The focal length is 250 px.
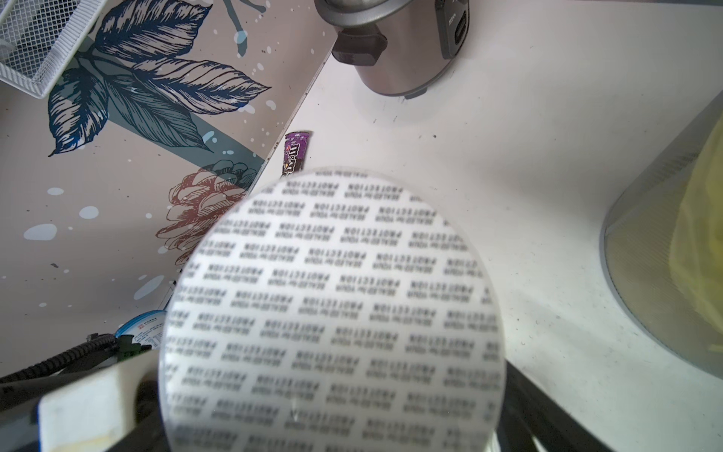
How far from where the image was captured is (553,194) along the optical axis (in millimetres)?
331

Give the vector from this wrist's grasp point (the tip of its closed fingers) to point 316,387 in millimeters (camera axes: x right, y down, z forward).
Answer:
(-11, -15, -36)

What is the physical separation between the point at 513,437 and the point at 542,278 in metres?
0.293

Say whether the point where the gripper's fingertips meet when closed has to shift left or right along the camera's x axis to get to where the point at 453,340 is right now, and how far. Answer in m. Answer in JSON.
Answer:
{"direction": "right", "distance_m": 0.021}

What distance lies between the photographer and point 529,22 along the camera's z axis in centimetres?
40.3

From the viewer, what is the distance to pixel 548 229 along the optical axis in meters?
0.323

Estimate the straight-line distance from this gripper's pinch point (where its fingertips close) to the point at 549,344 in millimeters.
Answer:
309

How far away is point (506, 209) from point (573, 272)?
0.102m

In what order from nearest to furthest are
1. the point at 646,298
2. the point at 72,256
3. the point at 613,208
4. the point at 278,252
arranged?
the point at 278,252, the point at 646,298, the point at 613,208, the point at 72,256

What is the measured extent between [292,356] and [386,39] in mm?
384

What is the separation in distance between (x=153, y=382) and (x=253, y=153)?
609 mm

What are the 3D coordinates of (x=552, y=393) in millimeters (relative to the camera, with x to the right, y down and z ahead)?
(216, 178, 283)

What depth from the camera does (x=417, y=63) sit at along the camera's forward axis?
0.381m

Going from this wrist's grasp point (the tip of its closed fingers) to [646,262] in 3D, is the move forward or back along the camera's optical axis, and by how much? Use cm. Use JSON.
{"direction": "forward", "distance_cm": 11.0}

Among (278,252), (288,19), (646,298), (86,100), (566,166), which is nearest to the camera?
(278,252)

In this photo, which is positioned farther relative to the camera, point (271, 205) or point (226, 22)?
point (226, 22)

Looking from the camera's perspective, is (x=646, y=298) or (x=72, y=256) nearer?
(x=646, y=298)

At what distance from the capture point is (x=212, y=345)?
0.206ft

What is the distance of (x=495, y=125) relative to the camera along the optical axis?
0.385 m

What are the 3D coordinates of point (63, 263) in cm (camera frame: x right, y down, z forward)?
(-52.0, 6.7, 44.4)

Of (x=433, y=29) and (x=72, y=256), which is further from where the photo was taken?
(x=72, y=256)

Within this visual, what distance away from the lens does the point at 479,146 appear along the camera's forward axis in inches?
15.22

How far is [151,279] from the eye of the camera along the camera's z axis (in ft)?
1.862

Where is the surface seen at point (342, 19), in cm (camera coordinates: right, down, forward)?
(-2.2, -24.4, 32.7)

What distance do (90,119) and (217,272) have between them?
20.88 inches

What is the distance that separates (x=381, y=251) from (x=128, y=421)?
82 mm

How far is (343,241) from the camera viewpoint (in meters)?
0.067
